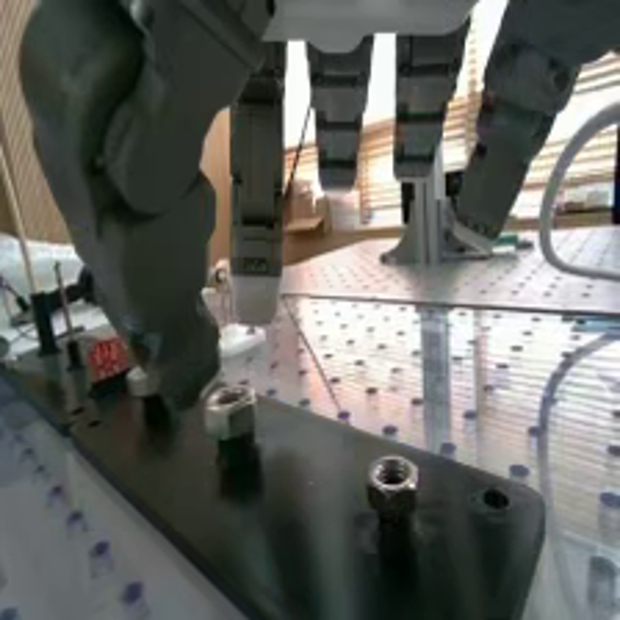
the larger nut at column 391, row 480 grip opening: 1 centimetre
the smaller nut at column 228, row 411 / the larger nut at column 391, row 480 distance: 6 centimetres
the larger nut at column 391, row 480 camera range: 10 centimetres
